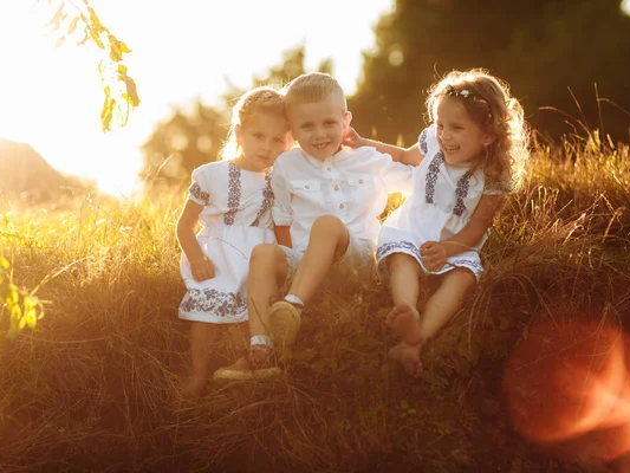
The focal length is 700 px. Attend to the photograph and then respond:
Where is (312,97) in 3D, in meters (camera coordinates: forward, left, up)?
(3.49, 0.01, 0.70)

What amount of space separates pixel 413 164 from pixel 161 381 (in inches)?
69.0

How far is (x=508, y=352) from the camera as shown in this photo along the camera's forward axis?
310 centimetres

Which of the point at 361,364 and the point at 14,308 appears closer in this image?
the point at 14,308

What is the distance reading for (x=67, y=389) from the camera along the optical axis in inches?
126

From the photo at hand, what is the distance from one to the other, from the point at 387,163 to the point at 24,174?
173 inches

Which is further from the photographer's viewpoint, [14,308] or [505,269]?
[505,269]

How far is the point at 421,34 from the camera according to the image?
13524mm

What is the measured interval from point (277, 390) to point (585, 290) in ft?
4.92

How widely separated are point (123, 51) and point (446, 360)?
1833mm

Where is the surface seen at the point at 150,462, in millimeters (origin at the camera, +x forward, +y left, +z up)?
(3033, 716, -987)

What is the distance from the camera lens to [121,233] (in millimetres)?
4148

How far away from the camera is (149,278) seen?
12.2ft

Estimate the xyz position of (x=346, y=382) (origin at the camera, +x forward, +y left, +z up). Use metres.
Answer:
(2.96, -0.14, -0.62)

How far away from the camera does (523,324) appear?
126 inches

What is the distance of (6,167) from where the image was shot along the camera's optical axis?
715 centimetres

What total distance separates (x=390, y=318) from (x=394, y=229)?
83cm

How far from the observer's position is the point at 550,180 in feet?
14.6

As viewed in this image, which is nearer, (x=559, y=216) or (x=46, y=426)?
(x=46, y=426)

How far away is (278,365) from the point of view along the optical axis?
304 centimetres

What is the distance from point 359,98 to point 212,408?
37.3 ft

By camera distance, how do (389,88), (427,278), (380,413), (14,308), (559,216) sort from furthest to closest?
(389,88), (559,216), (427,278), (380,413), (14,308)

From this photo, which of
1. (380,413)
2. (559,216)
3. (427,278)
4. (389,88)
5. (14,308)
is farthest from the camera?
(389,88)
